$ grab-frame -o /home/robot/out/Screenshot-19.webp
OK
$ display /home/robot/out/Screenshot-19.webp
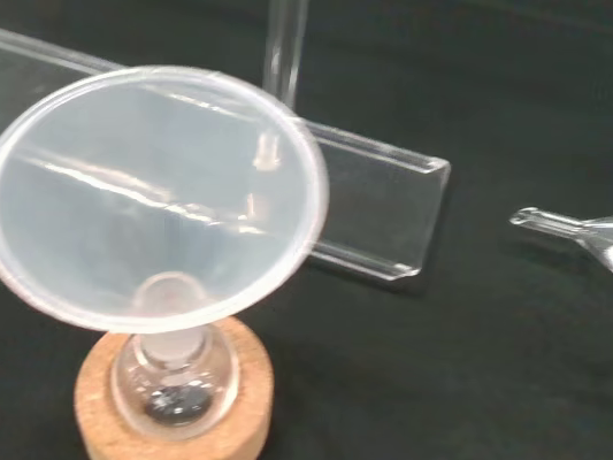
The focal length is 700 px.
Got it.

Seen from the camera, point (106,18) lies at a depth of 51.0 centimetres.
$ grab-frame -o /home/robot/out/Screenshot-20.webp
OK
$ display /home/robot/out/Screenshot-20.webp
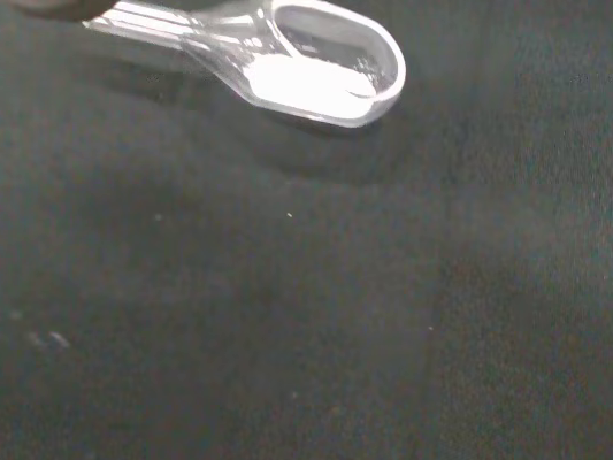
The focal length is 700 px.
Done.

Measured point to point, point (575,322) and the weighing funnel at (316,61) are 11.4 centimetres apart.
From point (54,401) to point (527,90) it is 17.6 centimetres.
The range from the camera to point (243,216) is 20.7 centimetres.
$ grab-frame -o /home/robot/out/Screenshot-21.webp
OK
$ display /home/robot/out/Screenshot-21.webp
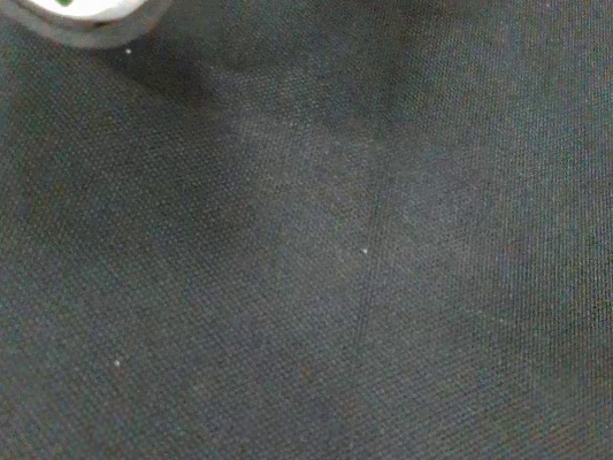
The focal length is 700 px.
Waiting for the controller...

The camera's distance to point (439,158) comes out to 12.9 centimetres.
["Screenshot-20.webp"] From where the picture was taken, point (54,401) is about 17.6 centimetres away.
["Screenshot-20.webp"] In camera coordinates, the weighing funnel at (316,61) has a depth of 23.4 centimetres.
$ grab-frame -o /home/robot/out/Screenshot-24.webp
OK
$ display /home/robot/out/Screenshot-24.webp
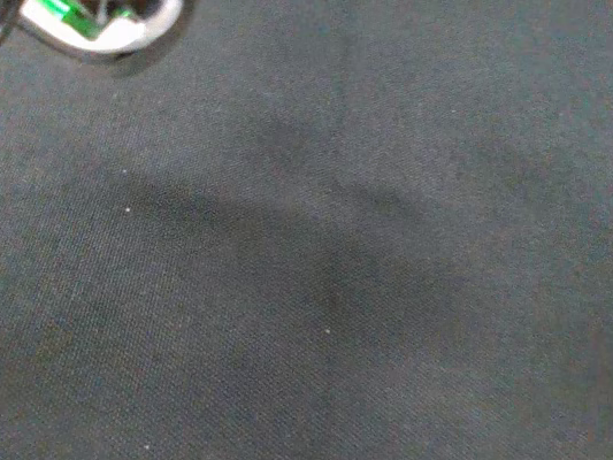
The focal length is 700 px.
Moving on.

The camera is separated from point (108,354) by 13.9 centimetres.
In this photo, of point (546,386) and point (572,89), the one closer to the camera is point (546,386).
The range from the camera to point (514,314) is 15.6 centimetres.
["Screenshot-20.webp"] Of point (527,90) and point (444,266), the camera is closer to point (444,266).
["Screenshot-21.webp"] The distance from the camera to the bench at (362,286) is 11.3 centimetres.
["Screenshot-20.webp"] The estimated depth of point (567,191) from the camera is 22.0 centimetres.
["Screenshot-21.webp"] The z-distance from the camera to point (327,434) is 10.0 centimetres.
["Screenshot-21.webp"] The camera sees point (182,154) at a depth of 11.6 centimetres.
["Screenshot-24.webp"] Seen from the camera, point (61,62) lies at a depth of 18.5 centimetres.
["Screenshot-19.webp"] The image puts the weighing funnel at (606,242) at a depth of 39.7 centimetres.
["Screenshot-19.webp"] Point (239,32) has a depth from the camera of 51.5 centimetres.
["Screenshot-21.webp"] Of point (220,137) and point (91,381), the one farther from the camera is point (220,137).
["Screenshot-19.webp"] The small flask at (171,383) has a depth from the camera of 27.1 centimetres.
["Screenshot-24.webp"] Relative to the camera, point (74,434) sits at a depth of 12.9 centimetres.
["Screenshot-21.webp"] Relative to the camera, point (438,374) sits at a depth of 10.9 centimetres.
